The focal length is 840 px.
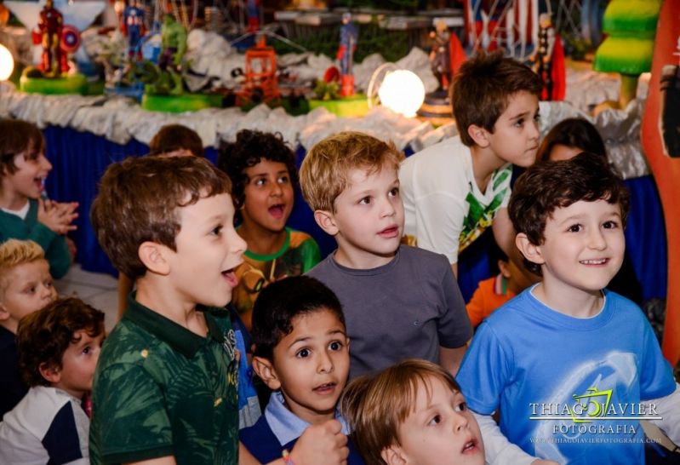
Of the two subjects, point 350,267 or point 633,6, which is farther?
point 633,6

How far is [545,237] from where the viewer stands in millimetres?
1789

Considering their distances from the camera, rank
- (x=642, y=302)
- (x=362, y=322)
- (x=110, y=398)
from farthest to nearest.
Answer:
(x=642, y=302) → (x=362, y=322) → (x=110, y=398)

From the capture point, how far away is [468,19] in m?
4.96

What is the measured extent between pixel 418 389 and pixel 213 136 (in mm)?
2707

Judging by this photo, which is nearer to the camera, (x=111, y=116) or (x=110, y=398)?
(x=110, y=398)

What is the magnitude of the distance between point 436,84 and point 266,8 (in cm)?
264

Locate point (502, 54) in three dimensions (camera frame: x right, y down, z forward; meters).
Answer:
(0.52, -0.58, 2.72)

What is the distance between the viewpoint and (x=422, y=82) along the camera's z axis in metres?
4.14

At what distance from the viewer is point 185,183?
1568mm

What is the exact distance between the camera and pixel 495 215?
8.96 feet

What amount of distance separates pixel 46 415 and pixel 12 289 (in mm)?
595

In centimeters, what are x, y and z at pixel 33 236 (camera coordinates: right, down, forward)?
(-123, 2, 339)

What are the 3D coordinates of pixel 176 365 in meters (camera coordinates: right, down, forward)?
(-0.29, 0.24, 1.51)

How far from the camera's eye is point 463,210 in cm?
261

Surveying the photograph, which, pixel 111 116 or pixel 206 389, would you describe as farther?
pixel 111 116

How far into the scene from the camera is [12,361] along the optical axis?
2.55 meters

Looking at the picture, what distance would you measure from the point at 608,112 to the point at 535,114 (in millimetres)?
968

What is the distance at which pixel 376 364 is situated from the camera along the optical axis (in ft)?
6.85

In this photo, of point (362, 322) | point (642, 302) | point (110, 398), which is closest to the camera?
point (110, 398)

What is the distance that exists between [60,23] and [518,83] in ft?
12.5

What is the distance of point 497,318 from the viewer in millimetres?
1750

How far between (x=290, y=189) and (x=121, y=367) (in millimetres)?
1559
